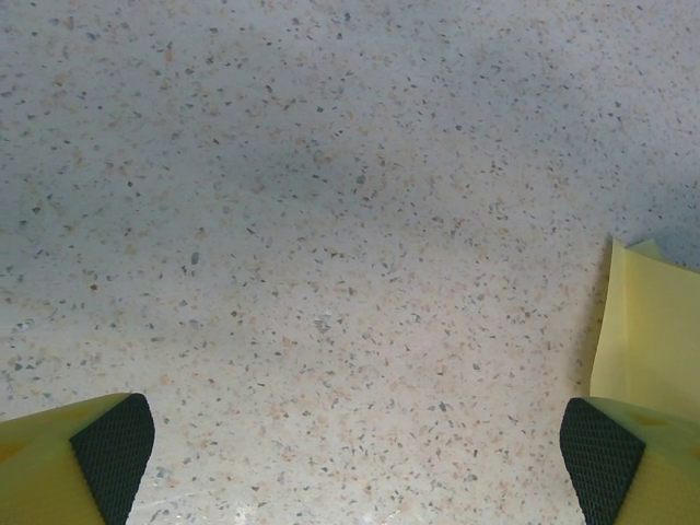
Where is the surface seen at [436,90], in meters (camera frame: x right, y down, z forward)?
(0.046, -0.090, 0.223)

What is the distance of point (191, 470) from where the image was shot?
17.7cm

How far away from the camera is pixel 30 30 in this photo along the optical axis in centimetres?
17.6

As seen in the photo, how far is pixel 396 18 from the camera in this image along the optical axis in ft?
0.724

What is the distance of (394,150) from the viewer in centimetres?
21.4

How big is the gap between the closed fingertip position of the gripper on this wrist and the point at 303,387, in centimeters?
10.4

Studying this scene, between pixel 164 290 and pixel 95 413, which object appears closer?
pixel 95 413

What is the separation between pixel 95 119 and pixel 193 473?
0.155 m

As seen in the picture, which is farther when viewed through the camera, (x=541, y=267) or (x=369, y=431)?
(x=541, y=267)

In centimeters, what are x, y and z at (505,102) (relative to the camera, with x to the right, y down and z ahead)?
(8.6, -8.8, 23.4)

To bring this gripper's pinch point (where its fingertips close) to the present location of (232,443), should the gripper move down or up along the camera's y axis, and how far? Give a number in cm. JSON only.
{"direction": "down", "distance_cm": 4.4}

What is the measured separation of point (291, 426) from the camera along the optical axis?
189mm

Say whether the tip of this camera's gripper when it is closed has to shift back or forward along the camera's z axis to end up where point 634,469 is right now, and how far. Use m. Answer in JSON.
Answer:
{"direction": "back", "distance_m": 0.023}

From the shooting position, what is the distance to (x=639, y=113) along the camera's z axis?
0.258m

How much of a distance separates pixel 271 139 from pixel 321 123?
0.026 meters

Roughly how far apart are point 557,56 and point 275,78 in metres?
0.165

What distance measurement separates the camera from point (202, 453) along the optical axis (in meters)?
0.179

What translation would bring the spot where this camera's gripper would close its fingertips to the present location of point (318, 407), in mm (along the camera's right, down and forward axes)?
(-15, 32, 100)

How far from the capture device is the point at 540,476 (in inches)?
8.61

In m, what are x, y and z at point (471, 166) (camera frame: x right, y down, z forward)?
(0.064, -0.050, 0.224)

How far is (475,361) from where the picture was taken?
8.46 inches

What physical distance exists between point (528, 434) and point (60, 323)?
22.5 cm

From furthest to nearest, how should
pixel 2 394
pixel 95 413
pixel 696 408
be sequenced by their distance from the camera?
pixel 696 408, pixel 2 394, pixel 95 413

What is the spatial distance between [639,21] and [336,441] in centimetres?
30.7

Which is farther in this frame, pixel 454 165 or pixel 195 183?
pixel 454 165

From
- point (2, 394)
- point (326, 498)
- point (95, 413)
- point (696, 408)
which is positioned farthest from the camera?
point (696, 408)

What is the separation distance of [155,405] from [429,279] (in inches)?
5.34
